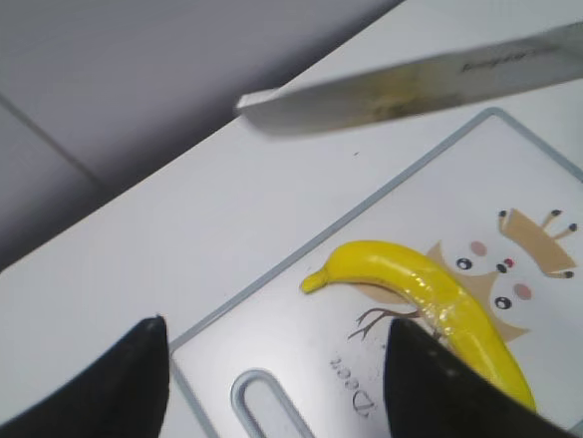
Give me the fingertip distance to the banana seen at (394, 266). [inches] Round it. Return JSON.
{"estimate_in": 10}
